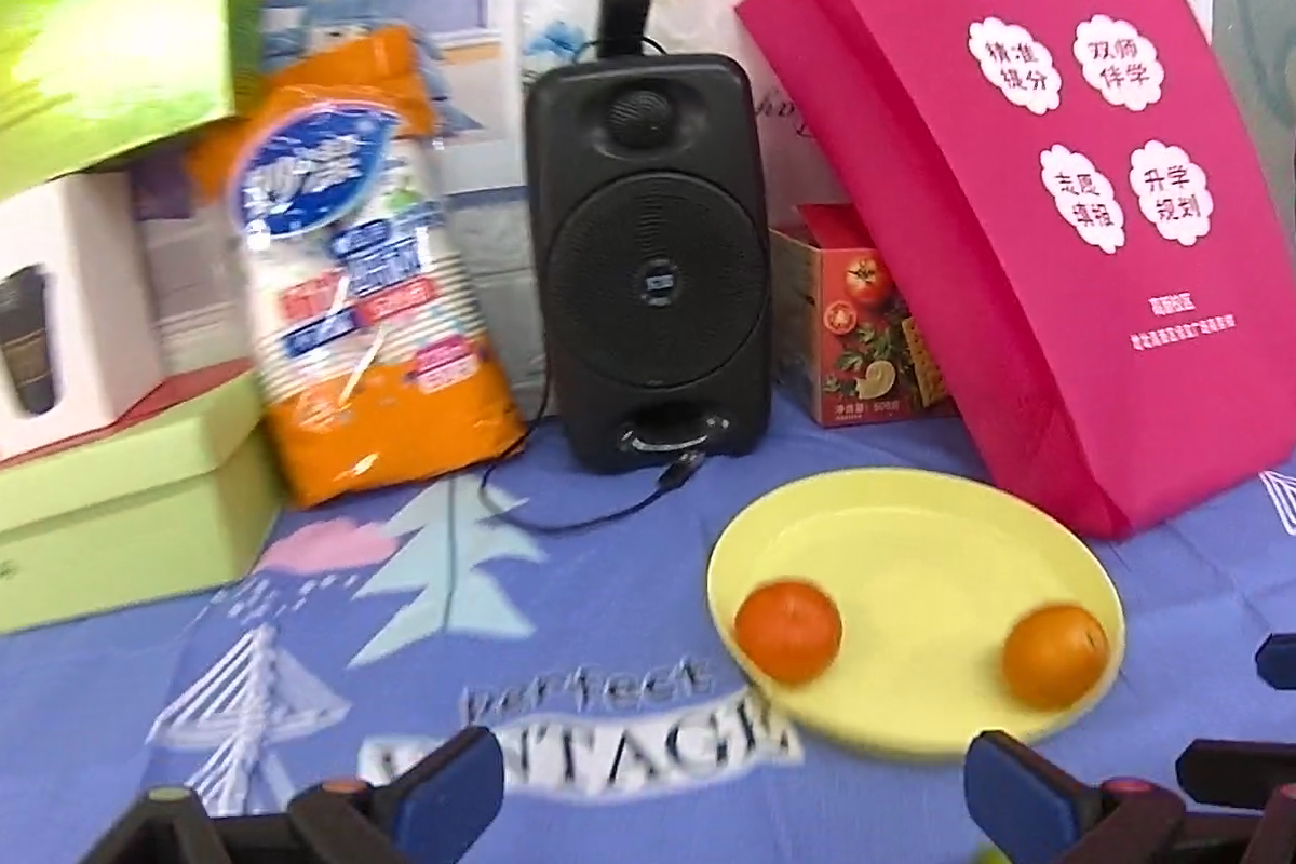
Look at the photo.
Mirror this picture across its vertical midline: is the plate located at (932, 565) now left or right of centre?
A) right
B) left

B) left

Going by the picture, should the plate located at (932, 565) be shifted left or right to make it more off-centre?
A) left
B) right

B) right

